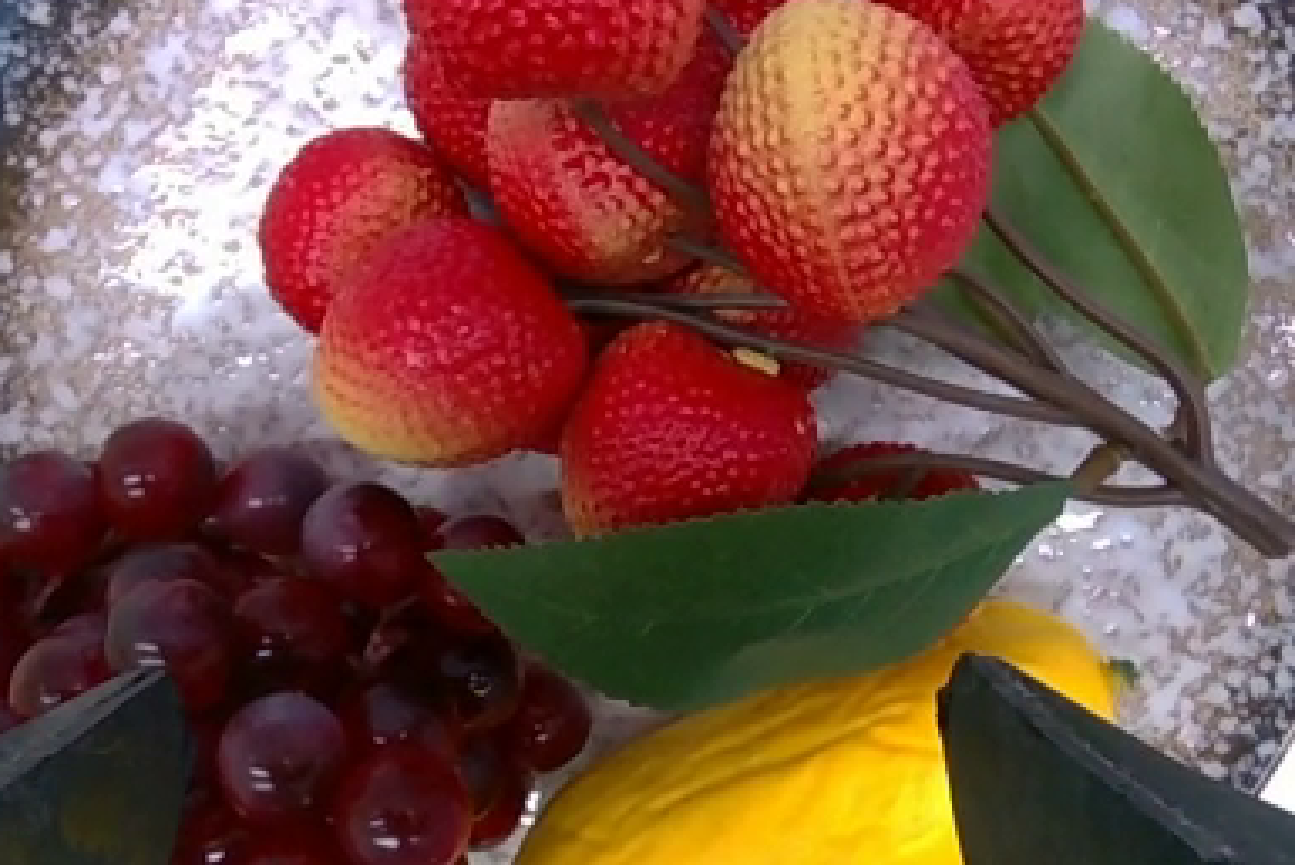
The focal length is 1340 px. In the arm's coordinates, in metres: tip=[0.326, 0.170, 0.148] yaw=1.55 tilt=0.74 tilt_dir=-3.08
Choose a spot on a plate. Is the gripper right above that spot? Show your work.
Plate: pixel (99, 109)
Spot straight below the gripper: (590, 631)
Offset right in the picture ≈ -0.098 m
Offset up in the picture ≈ 0.083 m
Picture right, in the arm's axes = (cos(yaw), sin(yaw)) = (cos(1.55), sin(1.55)) = (0.021, 1.000)
Picture up, in the arm's axes = (-sin(yaw), cos(yaw)) = (-1.000, 0.021)
Move = offset right × picture right + offset up × picture up = -0.098 × (0.021, 1.000) + 0.083 × (-1.000, 0.021) = (-0.085, -0.096) m
Goal = tip + move = (0.326, 0.170) + (-0.085, -0.096) = (0.241, 0.074) m
Length of the move = √((-0.085)² + (-0.096)²) = 0.128 m
Lined up (within 0.02 m)? 0.128 ≥ 0.02, so no
